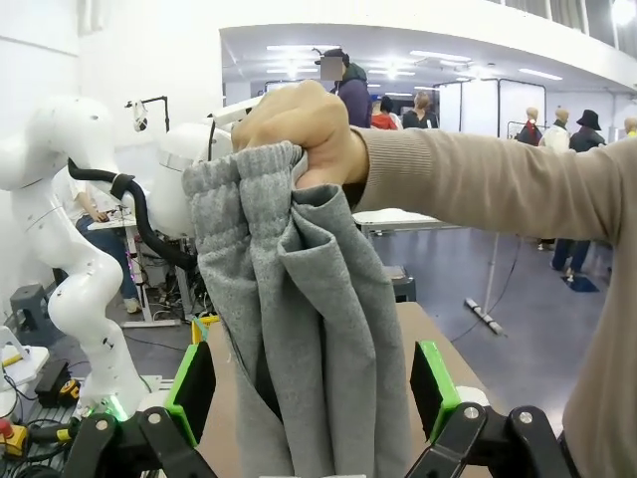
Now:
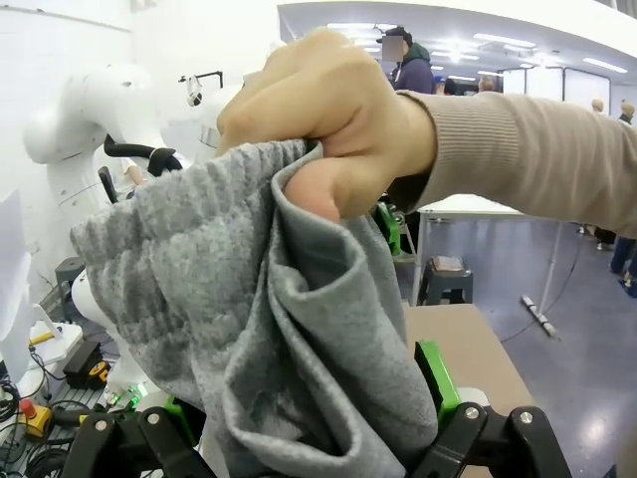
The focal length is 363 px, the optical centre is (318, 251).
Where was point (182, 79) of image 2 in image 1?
[129, 104]
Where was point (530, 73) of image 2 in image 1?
[465, 86]
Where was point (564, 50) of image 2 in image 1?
[499, 62]
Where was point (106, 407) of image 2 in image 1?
[81, 421]
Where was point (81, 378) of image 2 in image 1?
[52, 397]
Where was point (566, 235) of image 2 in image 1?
[505, 238]
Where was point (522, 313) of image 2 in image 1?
[466, 314]
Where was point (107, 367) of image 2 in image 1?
[78, 385]
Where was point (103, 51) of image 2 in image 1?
[50, 76]
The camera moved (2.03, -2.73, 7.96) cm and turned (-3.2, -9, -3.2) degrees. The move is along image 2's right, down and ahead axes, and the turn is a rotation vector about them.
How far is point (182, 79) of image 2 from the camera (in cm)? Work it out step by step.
Match in image 1: (129, 104)
Lens distortion: too large to triangulate
Estimated depth ≈ 222.5 cm
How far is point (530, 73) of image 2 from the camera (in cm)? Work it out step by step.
Match in image 1: (465, 86)
Lens distortion: too large to triangulate
Estimated depth ≈ 447.4 cm
